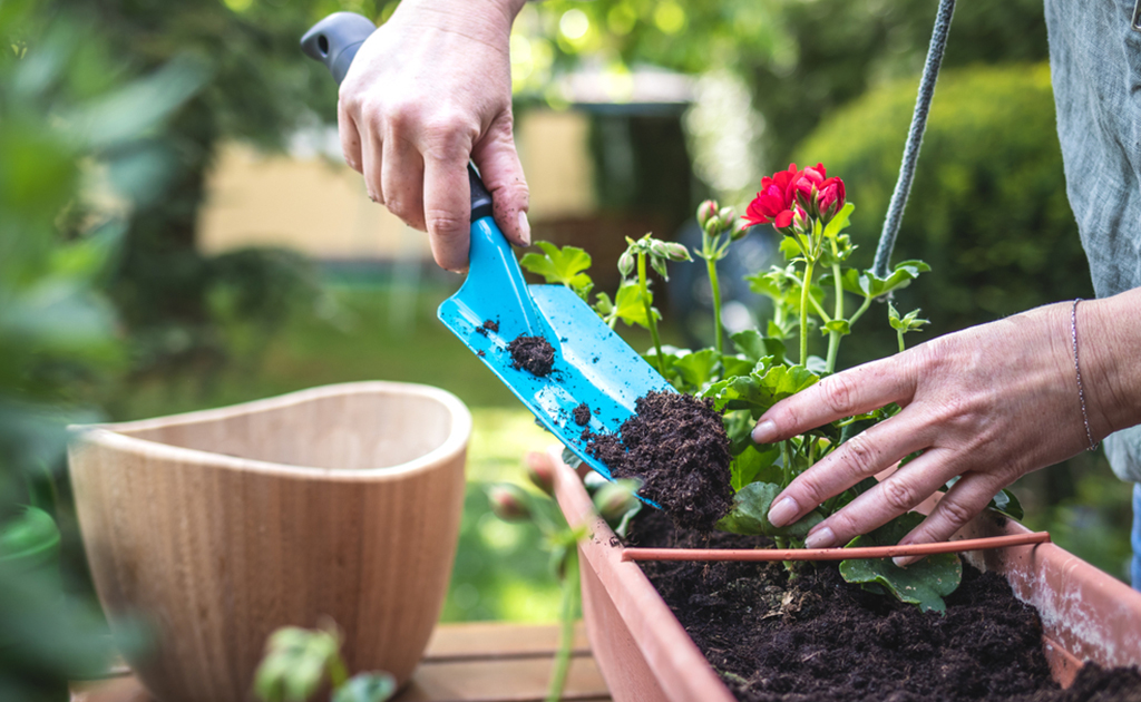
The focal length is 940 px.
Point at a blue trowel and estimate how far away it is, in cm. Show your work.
Pixel: (520, 308)
Opposite edges: (315, 27), (610, 475)
Span in pixels = sqrt((610 - 315)^2 + (475 - 27)^2) = 536 px
Real span: about 27.0 cm
Depth = focal length * real span / span in pixels = 940 * 27.0 / 536 = 47.4 cm
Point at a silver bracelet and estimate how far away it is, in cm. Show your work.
Pixel: (1080, 376)
Opposite edges: (1075, 298), (1090, 450)
Span in pixels = sqrt((1090 - 1075)^2 + (450 - 298)^2) = 153 px
Real span: about 5.8 cm
Depth = focal length * real span / span in pixels = 940 * 5.8 / 153 = 35.6 cm
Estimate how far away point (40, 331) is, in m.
0.197
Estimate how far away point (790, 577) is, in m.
0.413
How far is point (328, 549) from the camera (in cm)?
46.1
